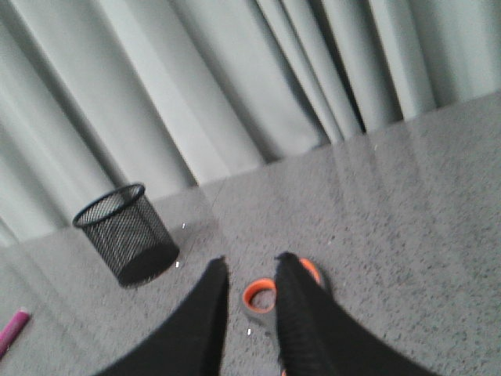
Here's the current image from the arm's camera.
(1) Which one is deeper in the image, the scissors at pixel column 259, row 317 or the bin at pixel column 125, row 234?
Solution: The bin.
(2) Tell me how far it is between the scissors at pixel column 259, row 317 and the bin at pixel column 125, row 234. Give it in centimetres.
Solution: 21 cm.
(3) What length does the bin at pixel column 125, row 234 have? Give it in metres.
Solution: 0.12 m.
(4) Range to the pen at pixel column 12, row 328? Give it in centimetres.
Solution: 46 cm.
